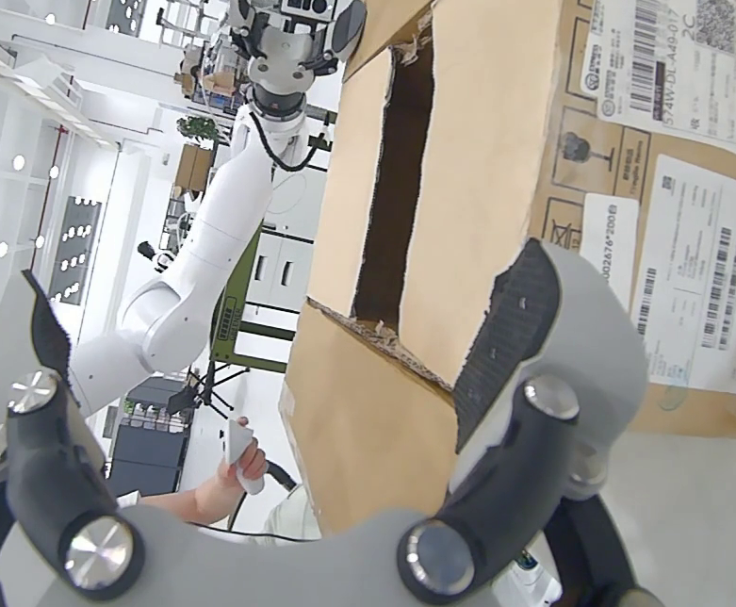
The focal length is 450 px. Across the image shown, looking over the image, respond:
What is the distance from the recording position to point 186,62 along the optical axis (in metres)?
5.088

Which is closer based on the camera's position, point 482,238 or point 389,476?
point 482,238

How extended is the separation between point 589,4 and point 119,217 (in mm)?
7483

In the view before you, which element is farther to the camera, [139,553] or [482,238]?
[482,238]

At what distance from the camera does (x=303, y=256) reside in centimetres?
217.9

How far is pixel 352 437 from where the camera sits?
1.026 ft

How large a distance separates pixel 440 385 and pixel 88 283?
7.651 metres

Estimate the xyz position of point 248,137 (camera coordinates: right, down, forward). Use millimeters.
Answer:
(-147, -201, 513)

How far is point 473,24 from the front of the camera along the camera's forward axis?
0.242 metres

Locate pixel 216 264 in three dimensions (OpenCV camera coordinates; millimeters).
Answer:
(-193, -48, 543)

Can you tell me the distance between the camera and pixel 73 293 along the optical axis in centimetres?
648.4

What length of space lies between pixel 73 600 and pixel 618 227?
0.723 ft

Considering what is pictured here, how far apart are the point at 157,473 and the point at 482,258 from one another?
17.146ft

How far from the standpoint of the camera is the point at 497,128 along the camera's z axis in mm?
222

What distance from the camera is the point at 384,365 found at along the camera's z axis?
296 mm

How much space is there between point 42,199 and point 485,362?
8265 millimetres

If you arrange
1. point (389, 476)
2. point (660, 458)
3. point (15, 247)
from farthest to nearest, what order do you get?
1. point (15, 247)
2. point (660, 458)
3. point (389, 476)

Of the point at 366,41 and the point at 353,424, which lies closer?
the point at 353,424

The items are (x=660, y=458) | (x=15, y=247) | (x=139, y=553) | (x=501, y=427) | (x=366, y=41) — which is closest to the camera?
(x=139, y=553)

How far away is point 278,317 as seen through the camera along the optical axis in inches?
92.66

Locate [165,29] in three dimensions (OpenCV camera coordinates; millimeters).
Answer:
(-2813, -3811, 5457)

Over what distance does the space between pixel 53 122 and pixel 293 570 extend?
8.609m

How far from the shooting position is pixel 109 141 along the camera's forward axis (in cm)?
621.4
